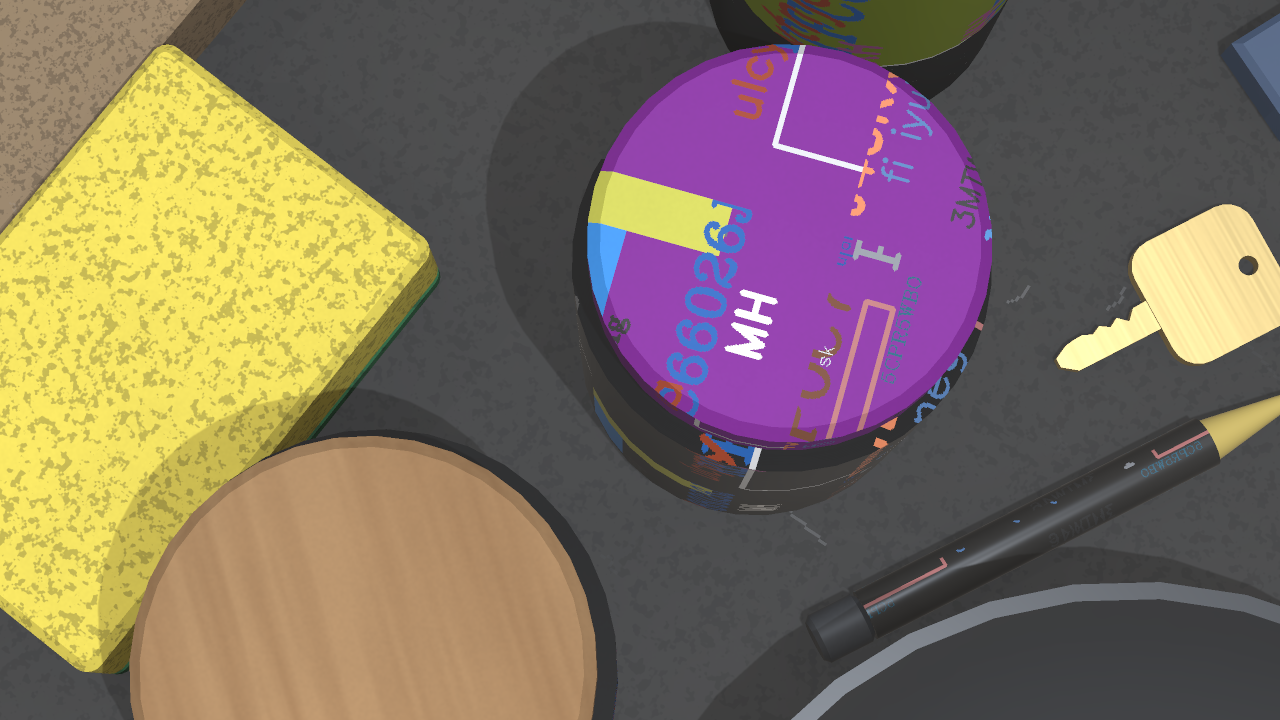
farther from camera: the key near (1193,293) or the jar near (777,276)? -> key
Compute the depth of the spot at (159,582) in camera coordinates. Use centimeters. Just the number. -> 37.3
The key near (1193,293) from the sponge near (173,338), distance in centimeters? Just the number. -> 20.0
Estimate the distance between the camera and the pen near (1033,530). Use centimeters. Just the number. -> 46.0
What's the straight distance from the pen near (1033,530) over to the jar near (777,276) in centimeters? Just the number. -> 11.9
